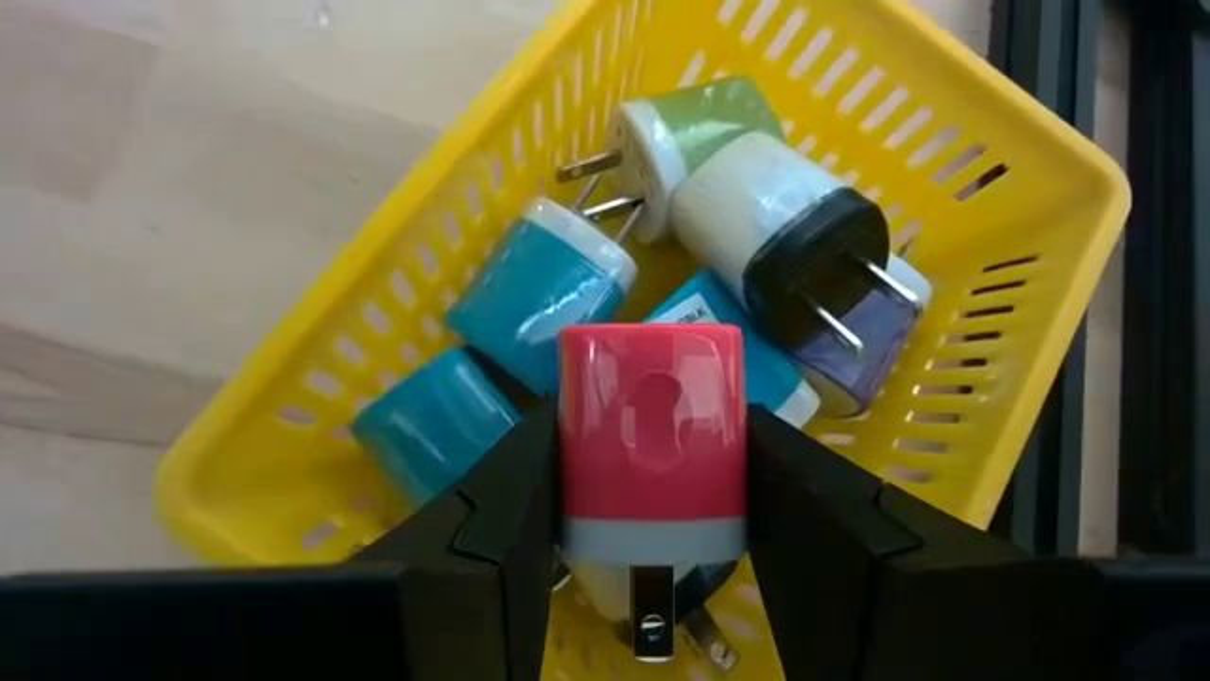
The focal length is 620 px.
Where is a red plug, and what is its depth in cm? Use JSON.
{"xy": [653, 409], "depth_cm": 8.8}
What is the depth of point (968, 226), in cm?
14.5
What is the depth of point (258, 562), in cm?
8.7
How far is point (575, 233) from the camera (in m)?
0.124
